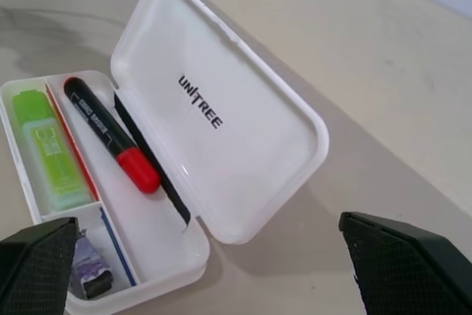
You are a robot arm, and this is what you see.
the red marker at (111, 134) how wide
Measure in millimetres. 18 millimetres.
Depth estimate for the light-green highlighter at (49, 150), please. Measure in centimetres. 26.6 centimetres.
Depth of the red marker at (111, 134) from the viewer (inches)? 10.9 inches.
